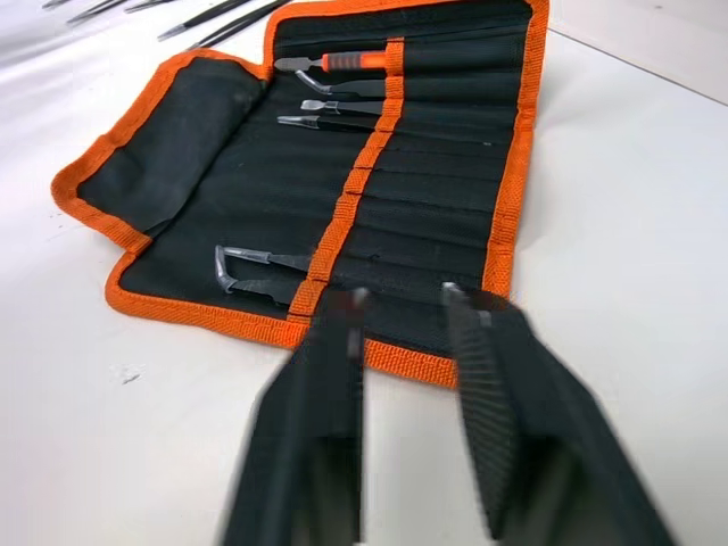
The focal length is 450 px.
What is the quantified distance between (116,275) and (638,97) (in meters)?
0.28

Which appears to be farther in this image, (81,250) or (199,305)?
(81,250)

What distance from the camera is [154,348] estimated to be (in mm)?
175

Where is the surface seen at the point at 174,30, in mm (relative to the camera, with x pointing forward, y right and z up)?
(392, -168, 211)

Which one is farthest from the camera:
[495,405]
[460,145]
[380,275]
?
[460,145]

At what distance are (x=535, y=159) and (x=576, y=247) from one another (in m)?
0.06

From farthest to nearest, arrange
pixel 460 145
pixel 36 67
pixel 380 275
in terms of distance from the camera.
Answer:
pixel 36 67 → pixel 460 145 → pixel 380 275

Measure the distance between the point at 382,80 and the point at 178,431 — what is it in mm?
196

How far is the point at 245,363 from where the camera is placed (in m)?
0.17

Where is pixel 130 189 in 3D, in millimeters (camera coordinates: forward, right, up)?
(220, -116, 39)

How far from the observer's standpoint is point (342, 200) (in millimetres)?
202

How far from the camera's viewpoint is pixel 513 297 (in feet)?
0.54

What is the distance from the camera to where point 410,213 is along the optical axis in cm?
19.3

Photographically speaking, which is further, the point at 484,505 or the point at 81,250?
the point at 81,250

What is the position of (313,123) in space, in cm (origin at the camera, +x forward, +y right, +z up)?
(24.4, -2.8, 7.9)

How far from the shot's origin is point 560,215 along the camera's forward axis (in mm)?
188

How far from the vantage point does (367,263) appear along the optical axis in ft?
0.59

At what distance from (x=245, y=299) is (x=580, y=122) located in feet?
0.62

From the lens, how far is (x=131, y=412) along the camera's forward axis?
0.16m

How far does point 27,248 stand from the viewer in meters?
0.23

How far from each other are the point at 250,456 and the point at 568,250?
0.497ft

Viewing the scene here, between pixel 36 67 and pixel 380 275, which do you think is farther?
pixel 36 67

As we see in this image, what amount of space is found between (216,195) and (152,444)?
0.395 ft
